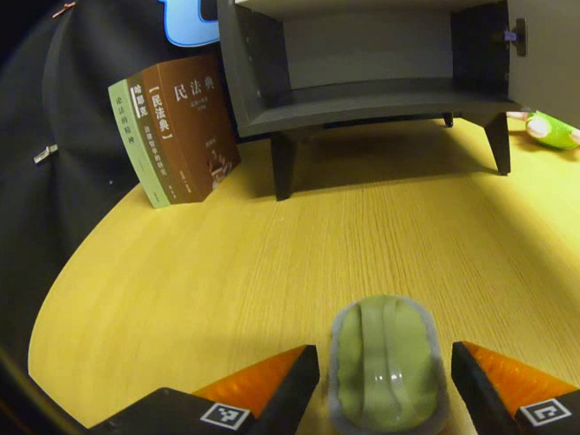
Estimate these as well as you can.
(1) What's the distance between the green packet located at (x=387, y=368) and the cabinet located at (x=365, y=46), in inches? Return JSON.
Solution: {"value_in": 23.8}
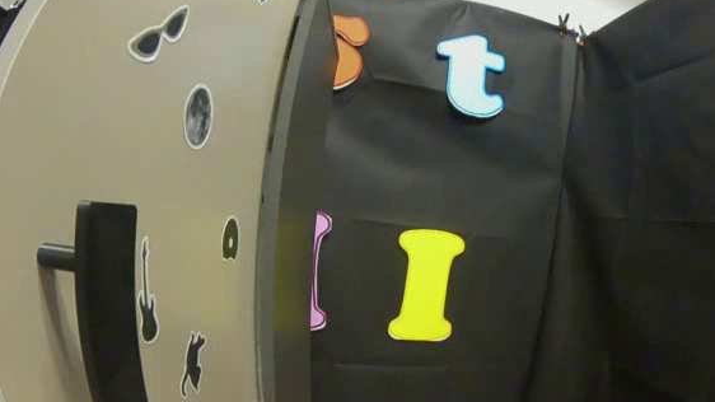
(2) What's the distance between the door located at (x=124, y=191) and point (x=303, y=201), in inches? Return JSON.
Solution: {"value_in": 16.2}
